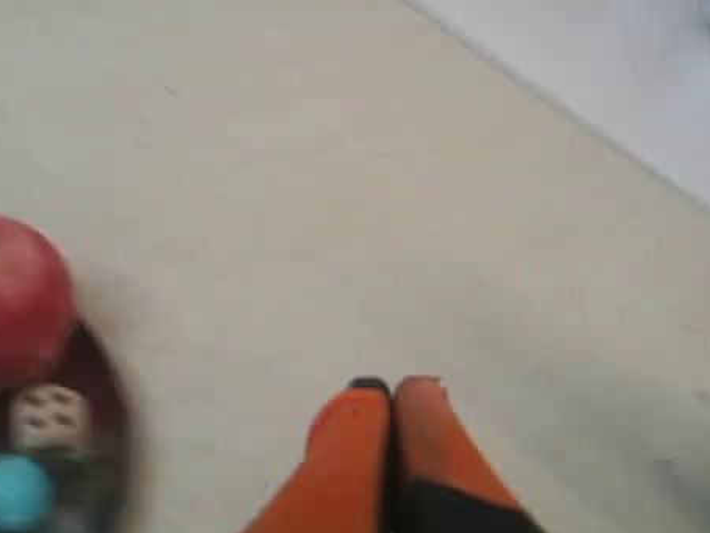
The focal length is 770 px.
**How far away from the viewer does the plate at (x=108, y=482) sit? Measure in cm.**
37.5 cm

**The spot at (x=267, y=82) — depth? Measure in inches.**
28.1 in

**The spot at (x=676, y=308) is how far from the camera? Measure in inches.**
27.4 in

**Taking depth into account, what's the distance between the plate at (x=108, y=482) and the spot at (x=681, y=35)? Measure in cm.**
135.2 cm

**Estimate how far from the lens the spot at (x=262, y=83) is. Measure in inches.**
27.9 in

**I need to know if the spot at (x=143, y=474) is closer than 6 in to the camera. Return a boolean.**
false

